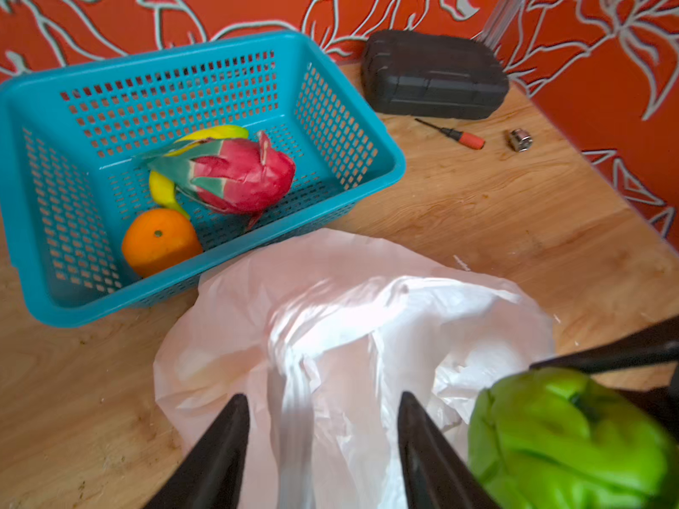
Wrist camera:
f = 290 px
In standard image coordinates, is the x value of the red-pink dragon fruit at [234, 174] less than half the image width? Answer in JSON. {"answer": "yes"}
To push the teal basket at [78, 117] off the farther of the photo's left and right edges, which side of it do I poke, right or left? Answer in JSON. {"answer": "left"}
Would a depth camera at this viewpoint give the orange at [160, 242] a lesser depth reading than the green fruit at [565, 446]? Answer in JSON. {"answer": "no"}
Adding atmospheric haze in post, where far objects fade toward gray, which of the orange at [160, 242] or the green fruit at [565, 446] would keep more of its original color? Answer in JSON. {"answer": "the green fruit"}
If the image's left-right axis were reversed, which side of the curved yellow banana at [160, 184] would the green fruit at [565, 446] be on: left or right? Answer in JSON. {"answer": "left"}
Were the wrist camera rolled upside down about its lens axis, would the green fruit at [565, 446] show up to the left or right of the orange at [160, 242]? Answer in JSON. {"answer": "left"}
